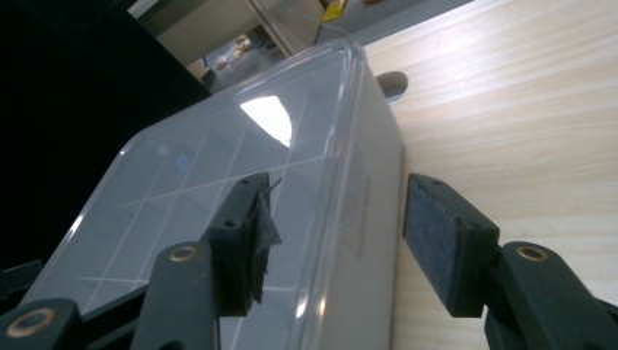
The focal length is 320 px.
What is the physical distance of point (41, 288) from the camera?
0.30 m

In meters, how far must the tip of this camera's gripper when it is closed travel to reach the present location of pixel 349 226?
0.04

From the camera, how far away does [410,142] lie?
0.24 meters

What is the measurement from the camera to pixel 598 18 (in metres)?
0.20

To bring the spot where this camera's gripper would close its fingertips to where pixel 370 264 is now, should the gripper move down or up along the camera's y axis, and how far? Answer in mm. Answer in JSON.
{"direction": "down", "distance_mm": 39}

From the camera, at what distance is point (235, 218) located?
74mm

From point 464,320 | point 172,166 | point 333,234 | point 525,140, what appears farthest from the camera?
point 172,166

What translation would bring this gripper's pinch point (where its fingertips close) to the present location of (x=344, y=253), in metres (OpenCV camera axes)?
(0.007, 0.028, 0.027)

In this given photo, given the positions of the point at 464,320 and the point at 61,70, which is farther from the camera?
the point at 61,70

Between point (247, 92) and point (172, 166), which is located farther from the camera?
point (172, 166)

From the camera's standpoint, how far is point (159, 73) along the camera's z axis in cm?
142.7

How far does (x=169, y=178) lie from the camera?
30.1 cm

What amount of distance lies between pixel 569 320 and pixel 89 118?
1.59m

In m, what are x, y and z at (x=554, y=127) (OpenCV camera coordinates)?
(0.143, -0.027, 0.183)

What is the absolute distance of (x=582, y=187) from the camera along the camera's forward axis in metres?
0.16

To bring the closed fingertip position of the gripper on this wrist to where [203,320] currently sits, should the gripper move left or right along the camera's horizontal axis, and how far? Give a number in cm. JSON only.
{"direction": "left", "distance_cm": 2.5}

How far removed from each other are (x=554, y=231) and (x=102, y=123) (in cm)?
156.9

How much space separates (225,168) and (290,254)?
109mm

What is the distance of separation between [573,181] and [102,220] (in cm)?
38.4

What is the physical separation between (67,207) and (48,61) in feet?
1.97

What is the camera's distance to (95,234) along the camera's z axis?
12.44 inches

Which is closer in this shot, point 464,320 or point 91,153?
point 464,320

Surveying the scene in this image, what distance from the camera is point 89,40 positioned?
134.9 centimetres

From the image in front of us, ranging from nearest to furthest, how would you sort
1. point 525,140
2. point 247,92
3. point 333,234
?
1. point 333,234
2. point 525,140
3. point 247,92

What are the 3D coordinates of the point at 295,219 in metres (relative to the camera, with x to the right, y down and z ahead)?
(-0.008, 0.028, 0.201)

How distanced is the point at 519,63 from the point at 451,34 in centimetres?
7.2

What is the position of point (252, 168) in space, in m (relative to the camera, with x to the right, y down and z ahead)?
(-0.043, -0.005, 0.246)
